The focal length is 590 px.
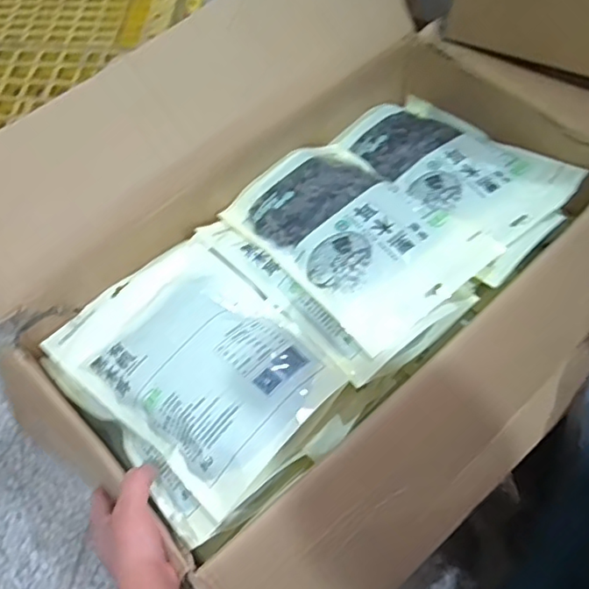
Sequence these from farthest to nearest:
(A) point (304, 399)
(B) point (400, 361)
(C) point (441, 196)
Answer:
(C) point (441, 196)
(B) point (400, 361)
(A) point (304, 399)

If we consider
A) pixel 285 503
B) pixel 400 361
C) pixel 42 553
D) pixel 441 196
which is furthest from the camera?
pixel 42 553

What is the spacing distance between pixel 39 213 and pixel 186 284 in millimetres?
167

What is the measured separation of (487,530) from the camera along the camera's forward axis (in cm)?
80.0

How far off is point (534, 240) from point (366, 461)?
12.70 inches

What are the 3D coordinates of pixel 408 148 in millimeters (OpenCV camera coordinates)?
(142, -183, 742)

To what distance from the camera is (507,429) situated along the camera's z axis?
0.585m

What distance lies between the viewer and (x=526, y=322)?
0.600 meters

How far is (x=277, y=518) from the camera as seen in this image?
0.487 m

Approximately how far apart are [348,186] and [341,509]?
358mm

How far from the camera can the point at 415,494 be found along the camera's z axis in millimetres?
541

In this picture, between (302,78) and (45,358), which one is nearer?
(45,358)

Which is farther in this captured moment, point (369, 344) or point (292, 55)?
point (292, 55)

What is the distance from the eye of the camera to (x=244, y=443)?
522mm

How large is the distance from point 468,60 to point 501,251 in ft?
0.832

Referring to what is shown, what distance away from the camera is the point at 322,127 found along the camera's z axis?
752 millimetres

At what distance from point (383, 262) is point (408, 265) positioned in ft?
0.088

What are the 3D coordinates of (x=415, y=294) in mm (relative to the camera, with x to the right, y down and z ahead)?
(125, 0, 609)

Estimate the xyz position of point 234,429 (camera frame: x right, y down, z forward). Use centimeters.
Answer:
(-5.5, 12.4, 53.5)

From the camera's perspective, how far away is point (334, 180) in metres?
0.689

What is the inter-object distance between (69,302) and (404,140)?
17.82 inches

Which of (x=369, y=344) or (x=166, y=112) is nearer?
(x=369, y=344)

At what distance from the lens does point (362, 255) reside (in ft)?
2.032
